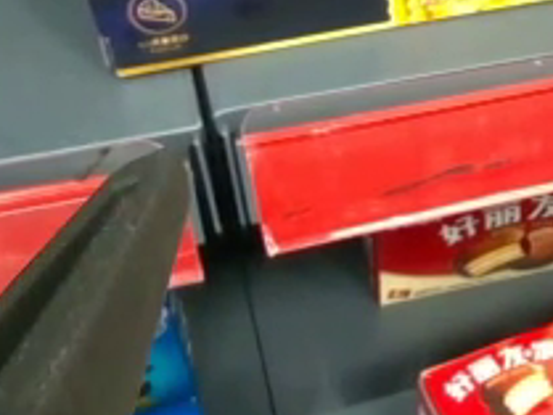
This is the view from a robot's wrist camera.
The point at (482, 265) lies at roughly 702 mm from the camera.
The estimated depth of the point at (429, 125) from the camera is 296 mm.
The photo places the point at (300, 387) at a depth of 685 mm.
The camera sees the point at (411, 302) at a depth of 716 mm.
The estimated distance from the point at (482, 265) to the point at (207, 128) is 452 mm.
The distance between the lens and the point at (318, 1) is 297 mm.
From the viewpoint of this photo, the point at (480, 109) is 296 mm away.
